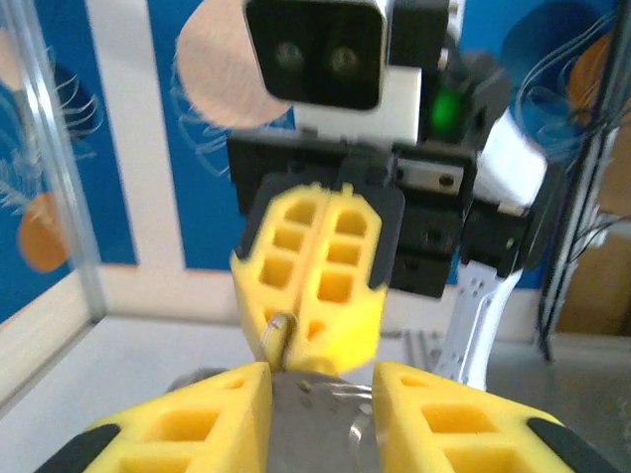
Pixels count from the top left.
1. whats closer to the camera point 28,328 or point 430,58
A: point 430,58
B: point 28,328
A
2. whats closer to the camera point 344,86 or point 74,315
A: point 74,315
B: point 344,86
B
3. whats closer to the camera point 290,59 or point 1,326
A: point 290,59
B: point 1,326
A
4. Find the depth of point 276,332.
A: 11 cm
B: 24 cm
A
